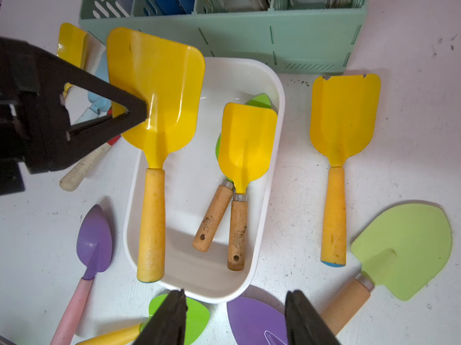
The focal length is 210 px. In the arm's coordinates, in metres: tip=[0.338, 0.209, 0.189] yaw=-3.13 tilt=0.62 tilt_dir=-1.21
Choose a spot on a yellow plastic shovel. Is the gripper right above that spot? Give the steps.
Yellow plastic shovel: at (345, 97)
Where the gripper would land: (274, 243)
Error right in the image ≈ 0.088 m
Error up in the image ≈ 0.167 m
Image right, in the arm's axes = (cos(yaw), sin(yaw)) = (cos(-3.13), sin(-3.13)) = (-1.000, -0.012)
Image up, in the arm's axes = (-sin(yaw), cos(yaw)) = (0.012, -1.000)
Move = error right × image right + error up × image up = 0.088 × (-1.000, -0.012) + 0.167 × (0.012, -1.000) = (-0.086, -0.168) m
New position = tip + move = (0.338, 0.209) + (-0.086, -0.168) = (0.252, 0.041) m
Length of the move = √((-0.086)² + (-0.168)²) = 0.189 m
Lined up (within 0.02 m)? 0.189 ≥ 0.02, so no
